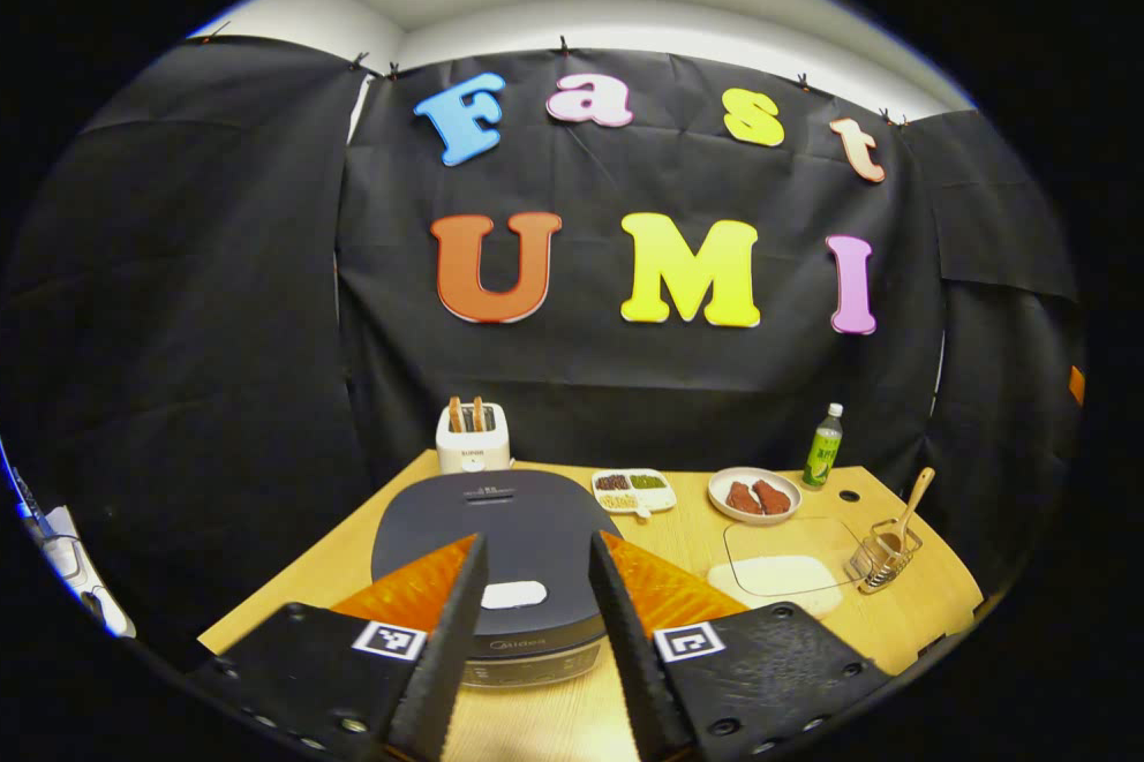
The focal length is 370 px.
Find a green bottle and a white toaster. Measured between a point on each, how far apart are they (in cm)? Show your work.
Green bottle: at (822, 446), depth ~ 62.3 cm
White toaster: at (473, 436), depth ~ 60.6 cm
Offset in the image plane ~ 71.9 cm
Depth offset = 62.3 - 60.6 = 1.7 cm
Distance = sqrt(offset in the image plane**2 + depth offset**2) = sqrt(71.9**2 + 1.7**2) = 71.9 cm
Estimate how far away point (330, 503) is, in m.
0.874
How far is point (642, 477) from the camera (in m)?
0.752
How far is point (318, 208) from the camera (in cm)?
73.5
